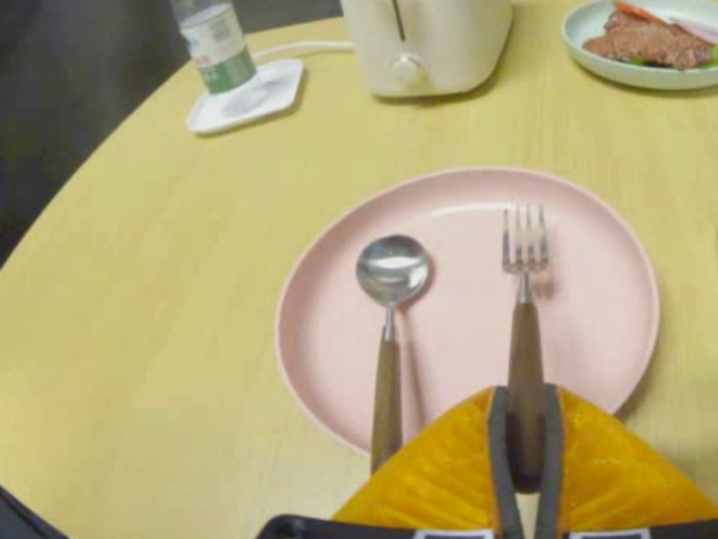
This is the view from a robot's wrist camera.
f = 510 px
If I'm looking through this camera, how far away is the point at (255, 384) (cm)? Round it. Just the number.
30
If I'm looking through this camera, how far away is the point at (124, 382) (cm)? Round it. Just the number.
34
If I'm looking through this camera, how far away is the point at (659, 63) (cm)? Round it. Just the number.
35
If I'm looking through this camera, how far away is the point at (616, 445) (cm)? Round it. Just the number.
10
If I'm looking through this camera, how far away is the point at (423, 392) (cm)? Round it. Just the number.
26
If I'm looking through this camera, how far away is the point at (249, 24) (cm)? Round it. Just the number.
88
